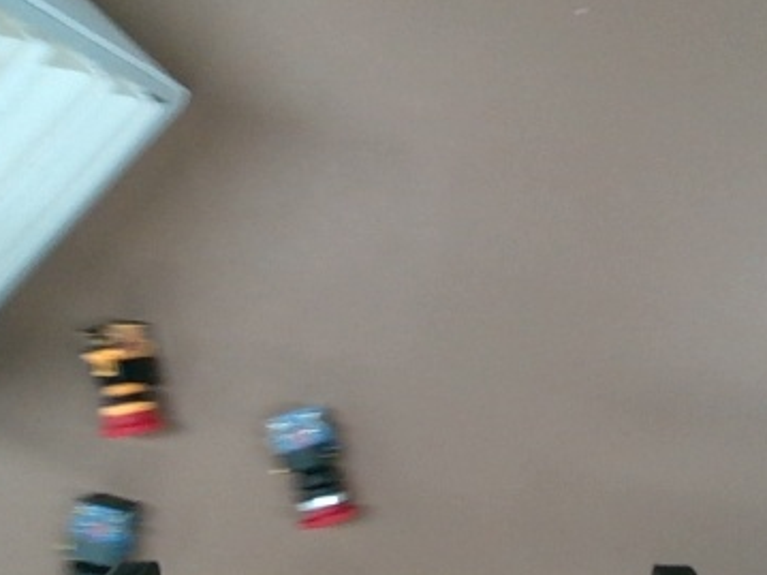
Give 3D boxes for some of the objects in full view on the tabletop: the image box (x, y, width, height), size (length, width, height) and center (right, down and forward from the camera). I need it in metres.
1. small toy figure: [267, 406, 90, 122]; [0.080, 0.041, 0.030]; [-0.047, 0.120, 0.560] m
2. small toy figure: [81, 321, 84, 117]; [0.077, 0.036, 0.037]; [-0.172, 0.061, 0.576] m

